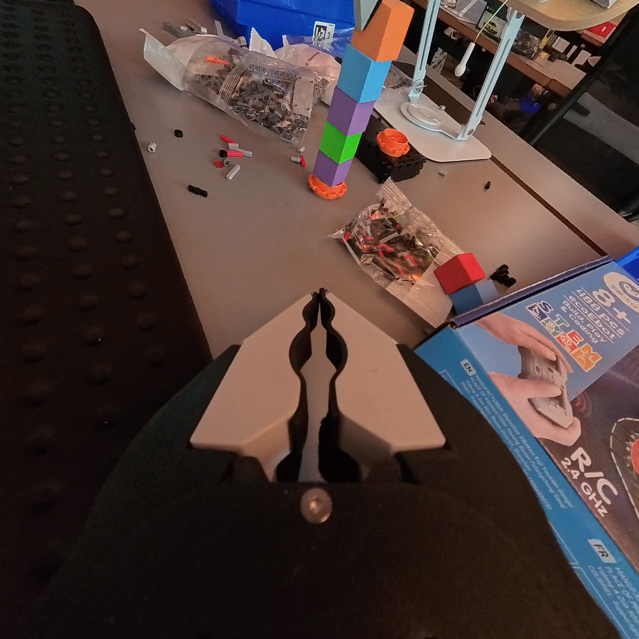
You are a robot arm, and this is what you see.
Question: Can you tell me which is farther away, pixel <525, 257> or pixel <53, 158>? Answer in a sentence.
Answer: Between pixel <53, 158> and pixel <525, 257>, the one that lies farther from the camera is pixel <525, 257>.

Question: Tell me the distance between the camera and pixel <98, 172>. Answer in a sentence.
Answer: From where the picture was taken, pixel <98, 172> is about 19.2 cm away.

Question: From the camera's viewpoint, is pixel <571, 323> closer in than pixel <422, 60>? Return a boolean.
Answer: true

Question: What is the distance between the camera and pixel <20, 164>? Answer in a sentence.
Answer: The depth at pixel <20, 164> is 18.0 cm.

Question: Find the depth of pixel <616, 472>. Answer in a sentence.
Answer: The camera's distance to pixel <616, 472> comes out to 12.7 cm.

